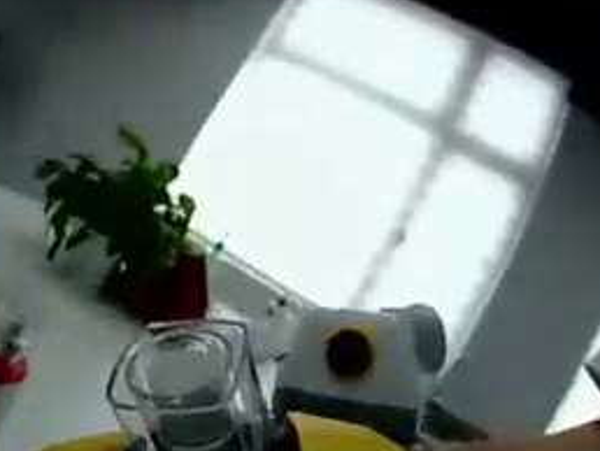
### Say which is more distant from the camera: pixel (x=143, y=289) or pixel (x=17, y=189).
pixel (x=17, y=189)

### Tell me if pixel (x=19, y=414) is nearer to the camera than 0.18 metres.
no

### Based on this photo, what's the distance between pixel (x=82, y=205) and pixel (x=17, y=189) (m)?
2.12

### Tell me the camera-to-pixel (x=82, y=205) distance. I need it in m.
0.98

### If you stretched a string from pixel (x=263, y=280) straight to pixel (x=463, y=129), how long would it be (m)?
1.34

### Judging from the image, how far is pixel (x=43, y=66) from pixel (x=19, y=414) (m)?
3.00

